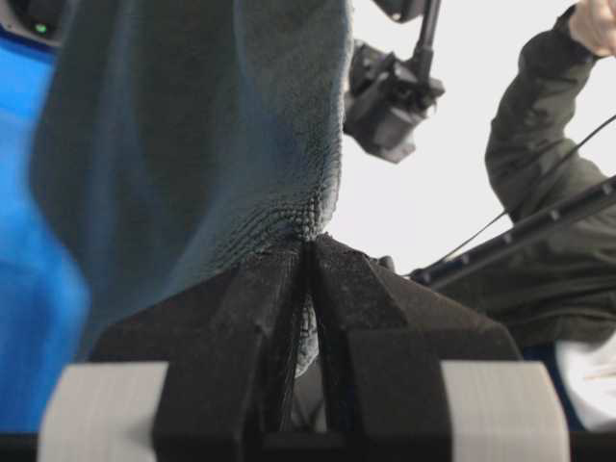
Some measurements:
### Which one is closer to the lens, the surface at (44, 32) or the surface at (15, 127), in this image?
The surface at (15, 127)

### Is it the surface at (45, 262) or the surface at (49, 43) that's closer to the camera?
The surface at (45, 262)

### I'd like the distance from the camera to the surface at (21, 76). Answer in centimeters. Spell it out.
Seventy-one centimetres

